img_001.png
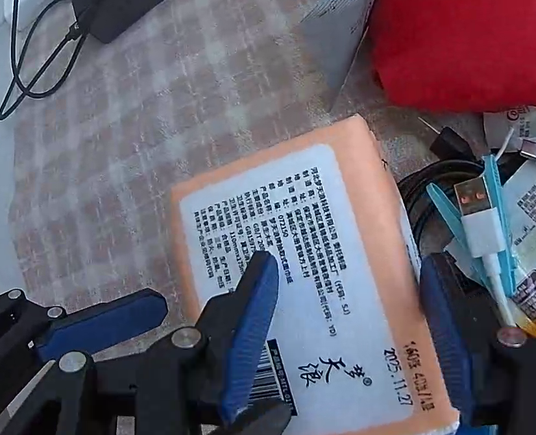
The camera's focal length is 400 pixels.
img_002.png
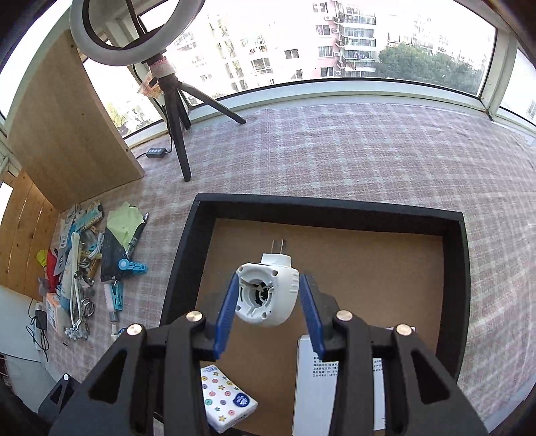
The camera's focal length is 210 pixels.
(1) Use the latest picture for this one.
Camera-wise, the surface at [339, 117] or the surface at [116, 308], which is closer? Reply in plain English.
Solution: Should be the surface at [116, 308].
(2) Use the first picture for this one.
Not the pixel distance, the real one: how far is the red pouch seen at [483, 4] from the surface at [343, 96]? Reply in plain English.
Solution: About 81 mm, straight-line.
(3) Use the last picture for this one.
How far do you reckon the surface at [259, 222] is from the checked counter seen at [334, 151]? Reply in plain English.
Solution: approx 167 mm
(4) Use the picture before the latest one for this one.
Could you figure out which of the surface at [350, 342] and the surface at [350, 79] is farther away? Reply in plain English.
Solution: The surface at [350, 79] lies farther out.
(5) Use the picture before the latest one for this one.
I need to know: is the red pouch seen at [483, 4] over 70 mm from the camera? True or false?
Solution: true
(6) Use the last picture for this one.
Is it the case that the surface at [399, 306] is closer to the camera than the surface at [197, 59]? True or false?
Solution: true
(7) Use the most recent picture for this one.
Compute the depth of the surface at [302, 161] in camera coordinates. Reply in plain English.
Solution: Estimated at 307 mm.
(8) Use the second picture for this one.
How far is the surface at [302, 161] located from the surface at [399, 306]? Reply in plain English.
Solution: Just about 246 mm.
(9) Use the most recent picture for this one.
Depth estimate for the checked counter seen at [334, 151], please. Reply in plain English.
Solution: Maybe 303 mm.
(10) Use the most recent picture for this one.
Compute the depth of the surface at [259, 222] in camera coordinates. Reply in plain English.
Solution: Roughly 277 mm from the viewpoint.
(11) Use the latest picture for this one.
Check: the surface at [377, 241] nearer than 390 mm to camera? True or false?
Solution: true
